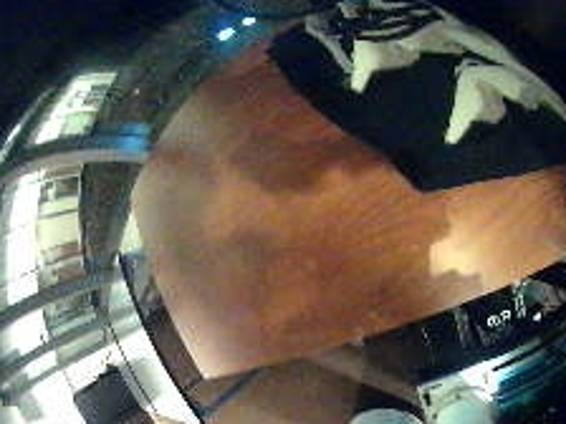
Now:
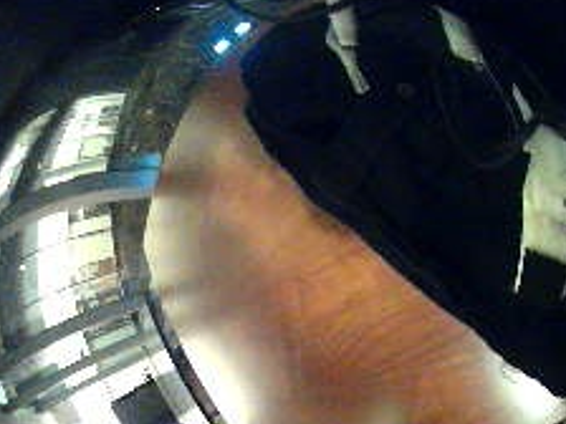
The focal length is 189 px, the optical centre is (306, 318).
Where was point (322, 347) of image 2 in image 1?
[303, 230]
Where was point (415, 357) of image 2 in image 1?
[369, 223]
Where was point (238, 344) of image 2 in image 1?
[227, 254]
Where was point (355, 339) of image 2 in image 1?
[327, 218]
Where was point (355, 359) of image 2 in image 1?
[327, 234]
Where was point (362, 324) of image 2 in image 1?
[332, 206]
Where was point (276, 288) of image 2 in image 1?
[270, 193]
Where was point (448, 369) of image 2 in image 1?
[393, 230]
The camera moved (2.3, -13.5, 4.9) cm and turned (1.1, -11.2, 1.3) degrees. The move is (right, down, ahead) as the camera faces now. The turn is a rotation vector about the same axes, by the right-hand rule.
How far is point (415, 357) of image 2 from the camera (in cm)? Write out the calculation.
Same point in image 1: (369, 223)
Lens distortion: too large to triangulate
Depth ≈ 12.9 cm
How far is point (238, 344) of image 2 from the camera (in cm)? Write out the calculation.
Same point in image 1: (227, 254)
Lens distortion: too large to triangulate
Depth ≈ 25.9 cm
